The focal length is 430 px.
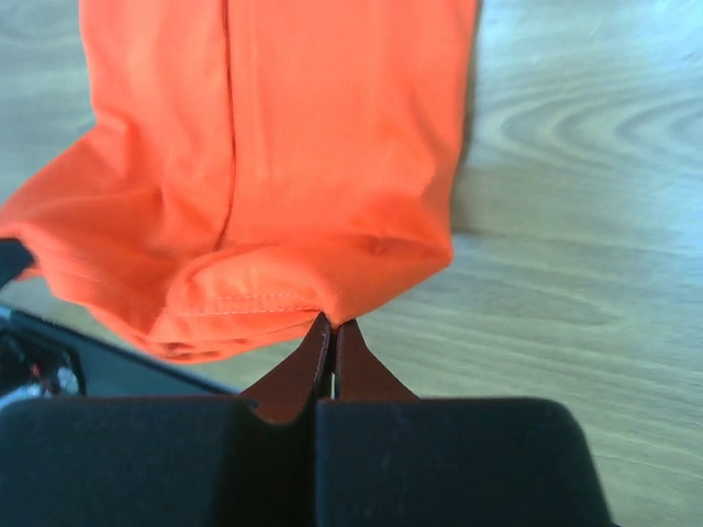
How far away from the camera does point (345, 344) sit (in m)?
0.111

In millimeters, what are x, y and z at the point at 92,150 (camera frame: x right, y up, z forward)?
(-146, 64, 238)

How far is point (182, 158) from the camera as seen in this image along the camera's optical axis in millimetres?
234

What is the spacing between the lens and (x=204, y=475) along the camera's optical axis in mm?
31

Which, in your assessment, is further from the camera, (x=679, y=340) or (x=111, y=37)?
(x=111, y=37)

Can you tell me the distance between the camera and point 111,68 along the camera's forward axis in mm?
240

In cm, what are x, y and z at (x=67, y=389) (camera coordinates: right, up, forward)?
(-29.1, -12.5, 43.2)

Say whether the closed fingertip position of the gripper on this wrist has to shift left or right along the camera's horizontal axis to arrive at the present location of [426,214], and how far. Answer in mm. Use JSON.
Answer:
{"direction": "right", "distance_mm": 36}

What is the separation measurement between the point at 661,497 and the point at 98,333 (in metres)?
0.413

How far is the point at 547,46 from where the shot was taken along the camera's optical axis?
0.152 m

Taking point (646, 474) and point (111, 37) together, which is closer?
point (646, 474)

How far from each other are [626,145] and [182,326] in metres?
0.186

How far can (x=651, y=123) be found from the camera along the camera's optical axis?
147 mm

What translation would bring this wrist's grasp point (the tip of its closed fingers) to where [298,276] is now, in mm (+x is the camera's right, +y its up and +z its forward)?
(-14, 16, 1)

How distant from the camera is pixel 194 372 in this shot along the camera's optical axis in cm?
33.1

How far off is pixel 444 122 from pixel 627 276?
0.095m

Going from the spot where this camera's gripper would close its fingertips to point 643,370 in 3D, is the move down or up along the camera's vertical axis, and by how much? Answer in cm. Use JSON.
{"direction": "down", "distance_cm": 2.4}

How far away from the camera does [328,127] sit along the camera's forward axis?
0.647ft

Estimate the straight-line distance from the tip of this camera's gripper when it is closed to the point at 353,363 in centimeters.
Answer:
5.2

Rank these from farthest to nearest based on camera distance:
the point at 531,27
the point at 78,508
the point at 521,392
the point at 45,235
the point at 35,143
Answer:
1. the point at 35,143
2. the point at 521,392
3. the point at 45,235
4. the point at 531,27
5. the point at 78,508

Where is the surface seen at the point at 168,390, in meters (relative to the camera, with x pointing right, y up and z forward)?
(-0.154, -0.103, 0.356)

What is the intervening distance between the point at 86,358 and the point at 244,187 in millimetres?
295

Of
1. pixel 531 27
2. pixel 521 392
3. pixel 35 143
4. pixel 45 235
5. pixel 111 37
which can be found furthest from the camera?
pixel 35 143

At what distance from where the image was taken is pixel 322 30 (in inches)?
7.23

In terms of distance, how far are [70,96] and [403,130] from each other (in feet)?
0.772

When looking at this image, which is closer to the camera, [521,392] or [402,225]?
[402,225]

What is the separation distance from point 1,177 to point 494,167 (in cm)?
39.7
